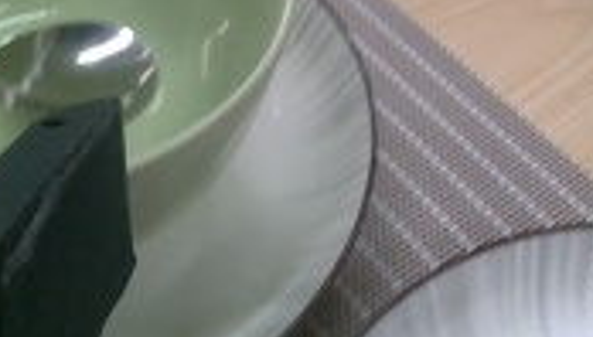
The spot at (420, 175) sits 23 centimeters from the camera.
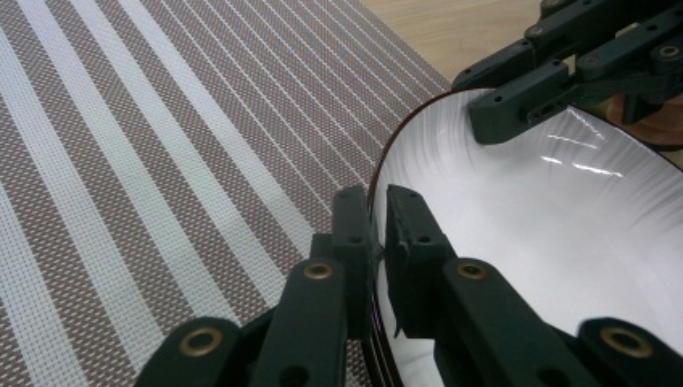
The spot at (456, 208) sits 17 centimeters from the camera.
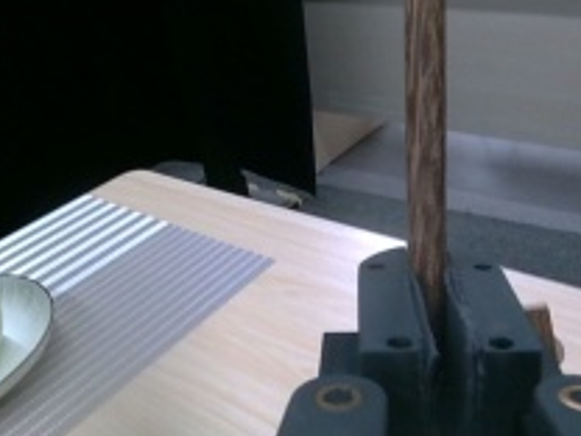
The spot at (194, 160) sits 199 centimeters from the camera.
